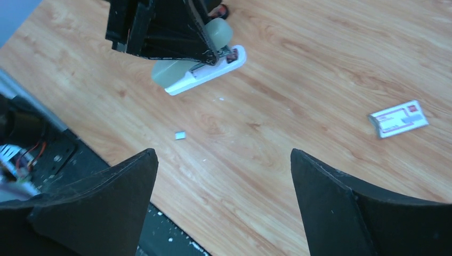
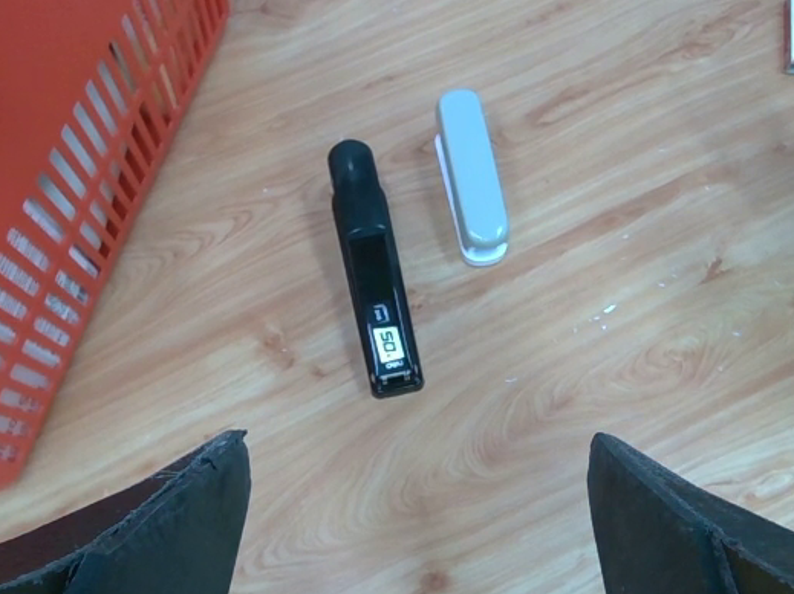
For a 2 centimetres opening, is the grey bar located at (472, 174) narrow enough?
No
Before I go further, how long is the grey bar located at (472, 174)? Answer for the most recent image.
11.1 centimetres
